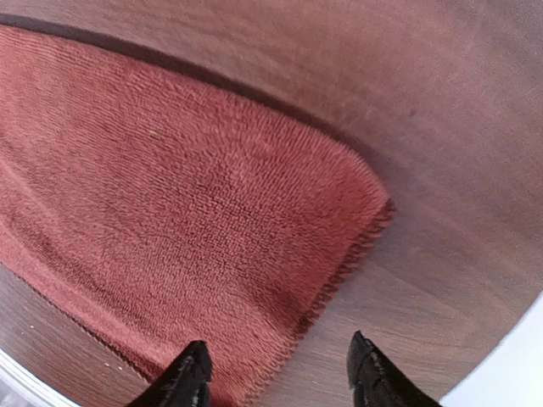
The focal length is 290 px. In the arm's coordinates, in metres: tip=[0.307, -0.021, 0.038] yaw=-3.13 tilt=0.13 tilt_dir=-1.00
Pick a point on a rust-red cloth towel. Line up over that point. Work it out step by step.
Rust-red cloth towel: at (174, 211)
Going straight down, the gripper lands at: (284, 309)
Offset right in the picture ≈ -0.041 m
Offset up in the picture ≈ 0.045 m
Picture right, in the arm's axes = (cos(yaw), sin(yaw)) = (cos(-3.13), sin(-3.13)) = (-1.000, -0.012)
Picture up, in the arm's axes = (-sin(yaw), cos(yaw)) = (0.012, -1.000)
Move = offset right × picture right + offset up × picture up = -0.041 × (-1.000, -0.012) + 0.045 × (0.012, -1.000) = (0.042, -0.045) m
New position = tip + move = (0.307, -0.021) + (0.042, -0.045) = (0.349, -0.066) m
Distance to move = √(0.042² + (-0.045)²) = 0.062 m
Lined up before moving (within 0.02 m)? 0.062 ≥ 0.02, so no
